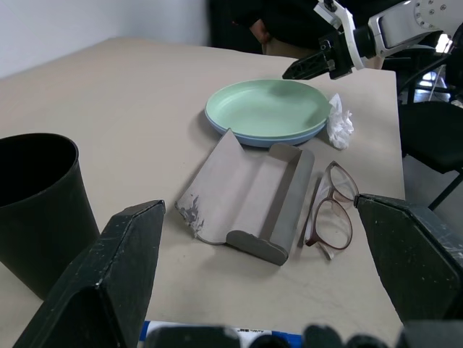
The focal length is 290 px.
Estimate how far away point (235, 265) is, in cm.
24.2
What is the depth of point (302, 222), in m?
0.280
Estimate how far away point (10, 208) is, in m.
0.149
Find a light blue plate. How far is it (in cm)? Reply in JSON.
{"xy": [246, 138], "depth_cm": 37.5}
